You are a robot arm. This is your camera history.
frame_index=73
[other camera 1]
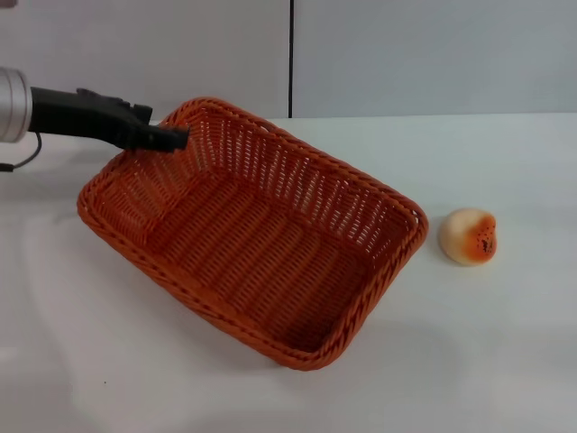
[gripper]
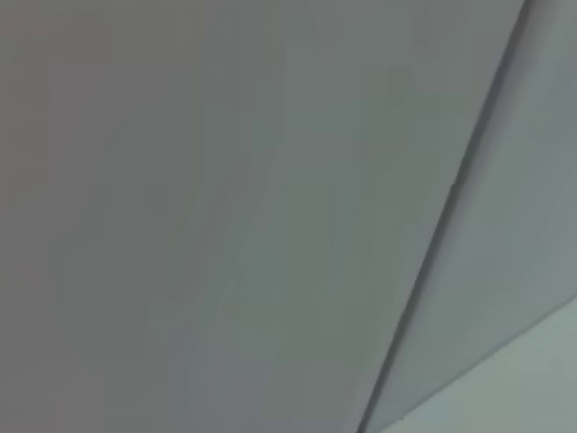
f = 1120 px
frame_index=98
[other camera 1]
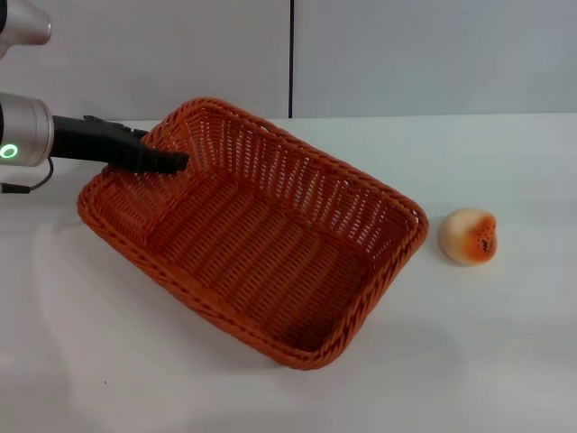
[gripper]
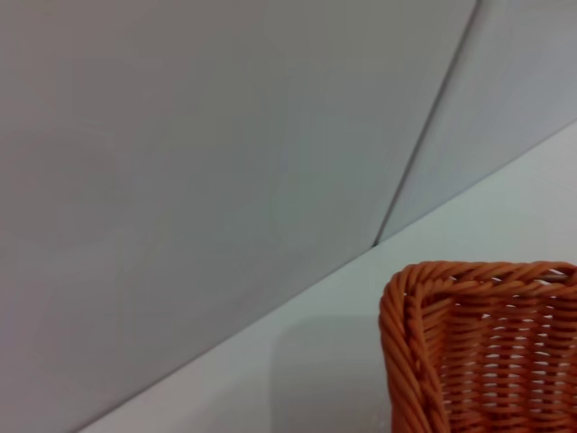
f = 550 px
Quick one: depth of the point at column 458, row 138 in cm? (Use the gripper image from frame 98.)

33.6

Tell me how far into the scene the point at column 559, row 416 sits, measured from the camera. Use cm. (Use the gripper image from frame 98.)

27.0

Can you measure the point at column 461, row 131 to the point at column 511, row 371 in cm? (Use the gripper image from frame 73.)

16.3

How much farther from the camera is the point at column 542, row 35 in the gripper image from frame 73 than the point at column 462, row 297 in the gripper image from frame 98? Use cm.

5.6

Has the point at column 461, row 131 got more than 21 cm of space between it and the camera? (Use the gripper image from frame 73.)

Yep.

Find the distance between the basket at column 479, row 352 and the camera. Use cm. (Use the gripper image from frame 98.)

26.2

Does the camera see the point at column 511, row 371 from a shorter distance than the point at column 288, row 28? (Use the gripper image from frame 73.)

Nope.

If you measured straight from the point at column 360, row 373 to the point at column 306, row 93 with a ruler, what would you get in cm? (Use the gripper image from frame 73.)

13.9

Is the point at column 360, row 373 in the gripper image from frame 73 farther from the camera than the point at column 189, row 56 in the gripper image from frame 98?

Yep.

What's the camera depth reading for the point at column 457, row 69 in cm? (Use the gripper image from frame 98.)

27.4

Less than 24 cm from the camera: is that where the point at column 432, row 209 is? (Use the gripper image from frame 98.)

Nope.

